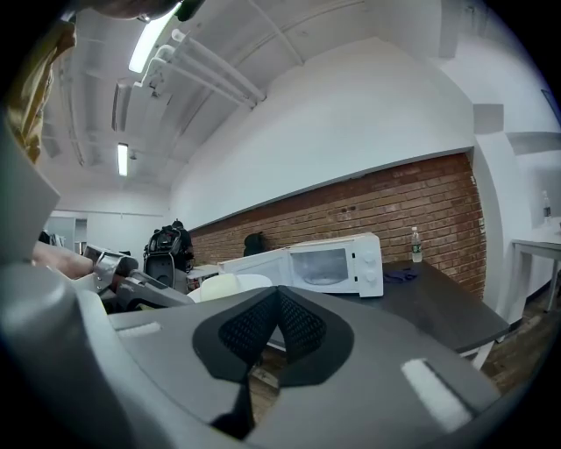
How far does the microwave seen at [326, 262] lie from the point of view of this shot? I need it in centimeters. 83.4 cm.
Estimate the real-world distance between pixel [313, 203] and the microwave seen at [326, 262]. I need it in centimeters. 53.5 cm.
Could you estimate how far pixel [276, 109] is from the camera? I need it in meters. 1.222 m.
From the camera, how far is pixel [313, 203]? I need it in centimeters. 114.0 cm.
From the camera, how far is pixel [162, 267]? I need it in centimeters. 100.7 cm.
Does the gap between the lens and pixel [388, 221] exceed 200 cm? No.
